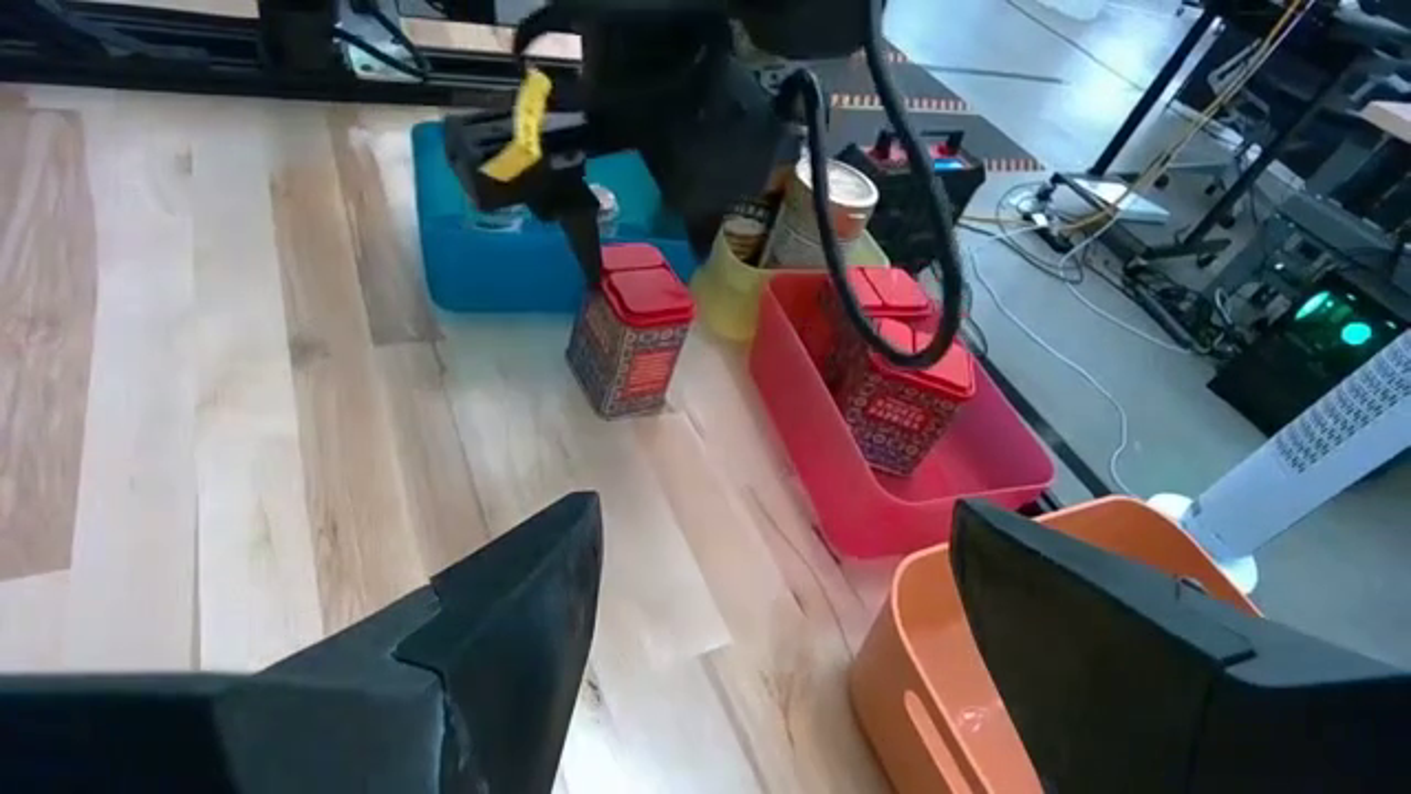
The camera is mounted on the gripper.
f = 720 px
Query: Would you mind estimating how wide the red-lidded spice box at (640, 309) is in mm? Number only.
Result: 64
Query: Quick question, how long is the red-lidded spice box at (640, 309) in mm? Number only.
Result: 97
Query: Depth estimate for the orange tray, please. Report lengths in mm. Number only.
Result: 279
